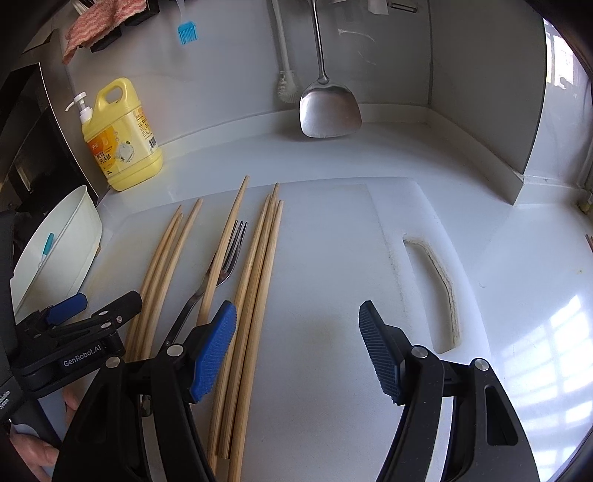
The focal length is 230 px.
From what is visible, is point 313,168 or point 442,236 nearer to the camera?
point 442,236

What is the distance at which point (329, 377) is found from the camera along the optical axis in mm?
115

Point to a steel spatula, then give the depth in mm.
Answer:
[328,108], 289 mm

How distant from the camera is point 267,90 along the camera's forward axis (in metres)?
0.33

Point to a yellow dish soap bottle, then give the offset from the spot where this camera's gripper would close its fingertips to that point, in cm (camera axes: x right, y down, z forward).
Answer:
(122, 137), offset (-31.3, -24.2, 14.8)

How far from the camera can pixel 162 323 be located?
0.15 meters

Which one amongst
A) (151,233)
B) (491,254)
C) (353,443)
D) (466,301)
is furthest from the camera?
(151,233)

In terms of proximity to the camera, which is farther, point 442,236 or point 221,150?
point 221,150

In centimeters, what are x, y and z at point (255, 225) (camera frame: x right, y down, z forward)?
(-3.8, -2.5, 20.0)

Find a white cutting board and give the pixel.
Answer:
[334,260]

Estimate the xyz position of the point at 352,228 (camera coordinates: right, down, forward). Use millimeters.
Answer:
(45, -20, 183)

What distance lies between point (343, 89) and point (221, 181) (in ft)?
0.74

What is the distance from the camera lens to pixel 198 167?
1.092 feet

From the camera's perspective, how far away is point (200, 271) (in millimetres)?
175

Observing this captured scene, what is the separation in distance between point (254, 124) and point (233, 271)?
0.32 meters

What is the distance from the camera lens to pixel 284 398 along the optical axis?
11.0 cm

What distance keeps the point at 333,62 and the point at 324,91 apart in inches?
3.72

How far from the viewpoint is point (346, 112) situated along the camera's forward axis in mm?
291

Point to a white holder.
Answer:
(67, 237)

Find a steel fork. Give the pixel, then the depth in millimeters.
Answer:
(226, 268), 170 millimeters

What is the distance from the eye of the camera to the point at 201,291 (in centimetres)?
16.1

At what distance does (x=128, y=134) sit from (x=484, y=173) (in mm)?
581
